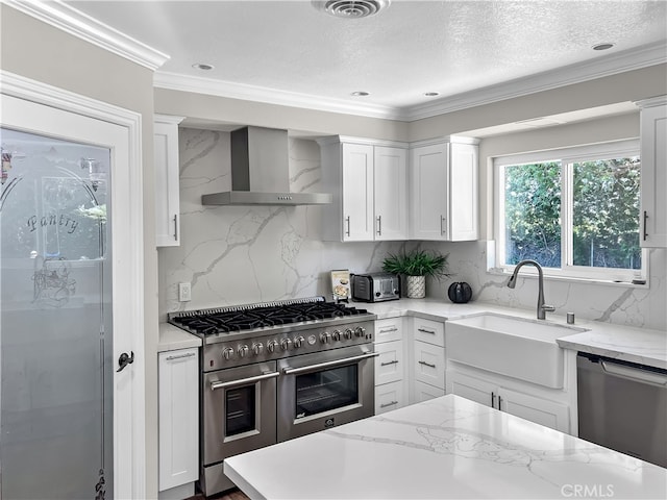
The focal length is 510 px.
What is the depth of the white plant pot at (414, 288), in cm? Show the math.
Edges: (416, 275), (416, 298)
Actual span: about 19.9 cm
Apparent span = 298 - 275 = 23 px
Distance from the camera = focal length * actual span / apparent span = 510 * 19.9 / 23 = 441.3 cm
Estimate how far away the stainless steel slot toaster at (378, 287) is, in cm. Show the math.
Edges: (350, 289), (400, 286)
Actual span: about 40.6 cm
Apparent span = sqrt((400 - 350)^2 + (289 - 286)^2) = 50 px
Distance from the camera = focal length * actual span / apparent span = 510 * 40.6 / 50 = 414.1 cm
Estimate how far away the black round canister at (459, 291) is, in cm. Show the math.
Edges: (447, 292), (472, 292)
Actual span: about 19.9 cm
Apparent span = 472 - 447 = 25 px
Distance from the camera = focal length * actual span / apparent span = 510 * 19.9 / 25 = 406.0 cm
